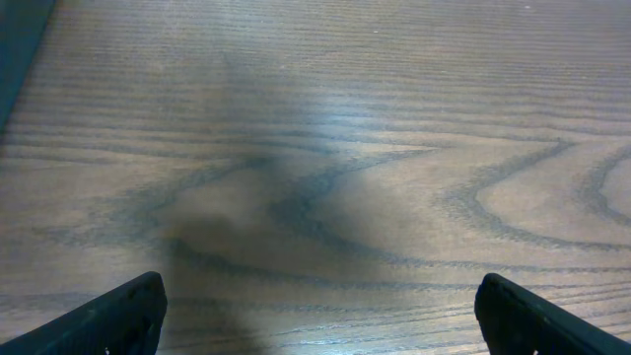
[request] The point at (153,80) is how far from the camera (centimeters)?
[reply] 19.6 cm
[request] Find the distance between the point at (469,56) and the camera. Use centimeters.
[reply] 24.1 cm
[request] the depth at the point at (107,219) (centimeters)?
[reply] 16.7 cm
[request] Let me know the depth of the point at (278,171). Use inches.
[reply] 7.5 in
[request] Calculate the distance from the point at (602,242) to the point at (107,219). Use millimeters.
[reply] 301 mm
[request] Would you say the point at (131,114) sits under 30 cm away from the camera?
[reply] Yes
